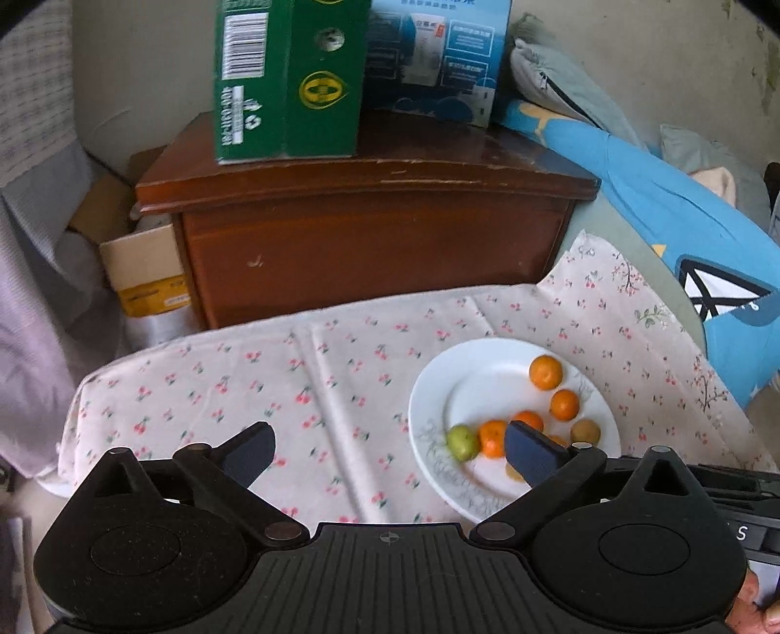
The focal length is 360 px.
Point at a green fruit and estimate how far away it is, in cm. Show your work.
Location: (462, 442)
Edges: (448, 449), (477, 435)
Span in pixels = √((477 - 448)² + (449 - 435)²) = 32 px
Actual span ≈ 2.5 cm
Distance = focal length · actual span / span in pixels = 360 · 2.5 / 32 = 28.1 cm
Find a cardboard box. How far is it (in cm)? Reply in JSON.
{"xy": [142, 268], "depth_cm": 39.2}
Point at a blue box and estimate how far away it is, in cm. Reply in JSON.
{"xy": [439, 59], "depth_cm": 41.4}
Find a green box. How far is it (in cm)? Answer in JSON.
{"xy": [288, 83], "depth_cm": 21.3}
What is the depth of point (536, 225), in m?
0.407
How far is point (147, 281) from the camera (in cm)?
40.7
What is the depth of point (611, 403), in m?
0.341
